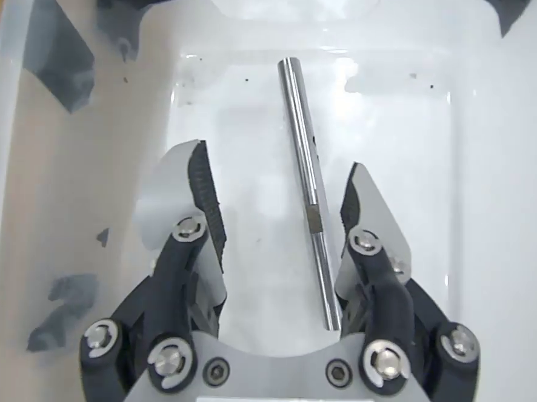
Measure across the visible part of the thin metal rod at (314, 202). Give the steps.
Actual size ~ 16.0 cm
Endpoints: (288, 57), (337, 330)
Size in pixels = sqrt((337 - 288)**2 + (330 - 57)**2) = 277 px
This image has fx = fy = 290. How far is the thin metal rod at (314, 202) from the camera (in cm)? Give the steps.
Distance = focal length * actual size / size in pixels = 290 * 16.0 / 277 = 16.8 cm
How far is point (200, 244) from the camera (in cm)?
8.2
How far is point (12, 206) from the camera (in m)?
0.09
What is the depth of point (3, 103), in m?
0.09
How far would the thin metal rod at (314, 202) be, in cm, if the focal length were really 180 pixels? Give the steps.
Distance = focal length * actual size / size in pixels = 180 * 16.0 / 277 = 10.4 cm
